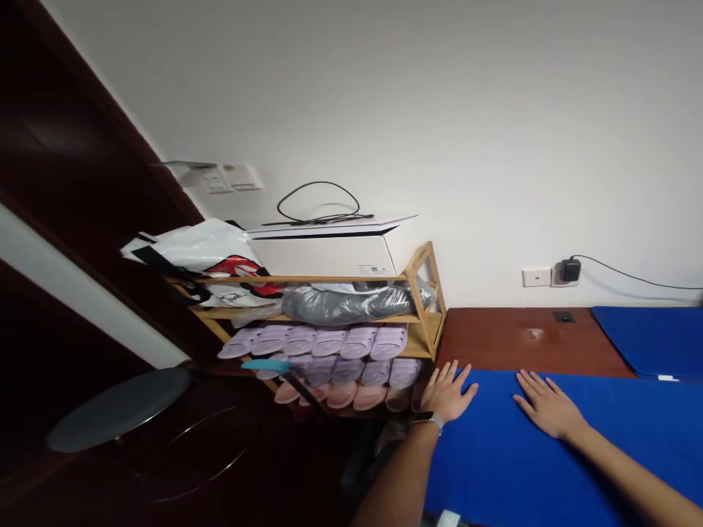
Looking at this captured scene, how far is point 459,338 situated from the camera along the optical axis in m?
0.651

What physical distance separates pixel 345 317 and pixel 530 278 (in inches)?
21.92

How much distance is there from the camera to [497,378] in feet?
1.569

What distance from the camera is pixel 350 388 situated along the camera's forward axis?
1.004 m

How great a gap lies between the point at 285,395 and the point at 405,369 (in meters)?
0.581

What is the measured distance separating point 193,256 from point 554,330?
0.983 m

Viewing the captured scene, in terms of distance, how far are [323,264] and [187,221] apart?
665 mm

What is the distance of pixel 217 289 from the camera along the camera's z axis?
88.7 centimetres

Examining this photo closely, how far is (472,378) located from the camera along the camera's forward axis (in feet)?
1.652

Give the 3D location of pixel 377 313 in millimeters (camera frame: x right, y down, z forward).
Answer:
(64, 162, 595)

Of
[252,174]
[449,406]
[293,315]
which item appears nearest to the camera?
[449,406]

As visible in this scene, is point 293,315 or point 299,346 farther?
point 299,346

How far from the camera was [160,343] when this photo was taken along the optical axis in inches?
73.35

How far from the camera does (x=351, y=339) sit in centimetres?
78.8

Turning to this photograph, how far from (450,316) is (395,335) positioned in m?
0.208

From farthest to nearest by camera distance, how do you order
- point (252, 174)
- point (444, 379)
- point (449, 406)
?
point (252, 174) → point (444, 379) → point (449, 406)

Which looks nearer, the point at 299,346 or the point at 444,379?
the point at 444,379

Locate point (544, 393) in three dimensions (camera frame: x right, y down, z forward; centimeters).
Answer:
(38.7, 37.0, 38.9)

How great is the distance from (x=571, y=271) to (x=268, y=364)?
2.824ft

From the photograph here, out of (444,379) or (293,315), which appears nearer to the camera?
(444,379)

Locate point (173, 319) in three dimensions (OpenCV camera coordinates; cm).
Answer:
(-91.1, 41.8, 182.7)

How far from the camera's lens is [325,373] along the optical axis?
913 mm

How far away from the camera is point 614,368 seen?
37.9 centimetres
